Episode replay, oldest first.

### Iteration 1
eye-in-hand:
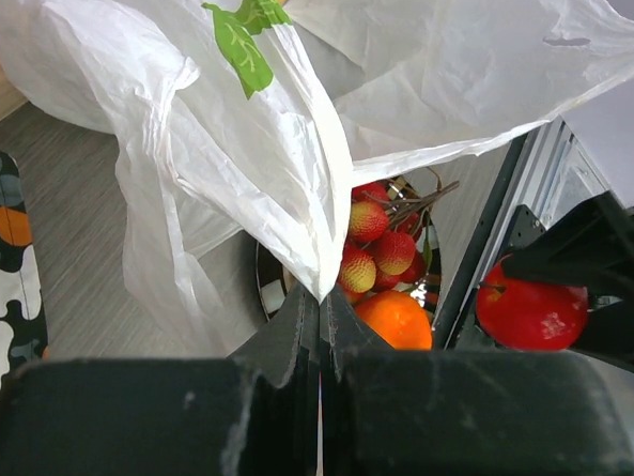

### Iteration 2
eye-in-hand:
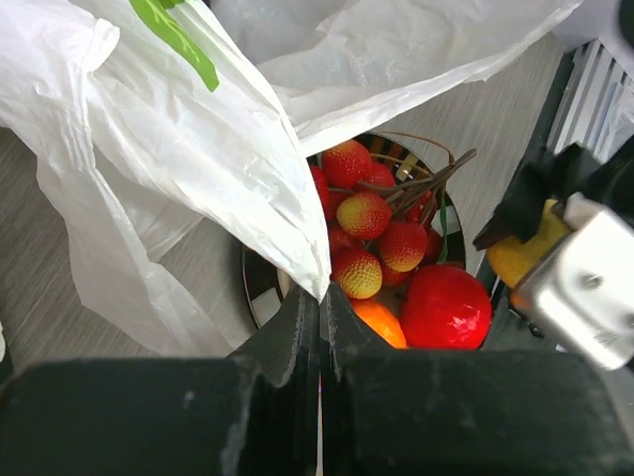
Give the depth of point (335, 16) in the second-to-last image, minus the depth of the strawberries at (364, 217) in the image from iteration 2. 11.3 cm
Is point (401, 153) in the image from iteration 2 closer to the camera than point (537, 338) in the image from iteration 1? no
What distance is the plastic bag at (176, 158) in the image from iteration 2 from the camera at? 11.5 cm
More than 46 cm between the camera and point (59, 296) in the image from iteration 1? no
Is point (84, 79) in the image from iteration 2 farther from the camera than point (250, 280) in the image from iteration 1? no
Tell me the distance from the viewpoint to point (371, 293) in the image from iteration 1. 40.3 cm
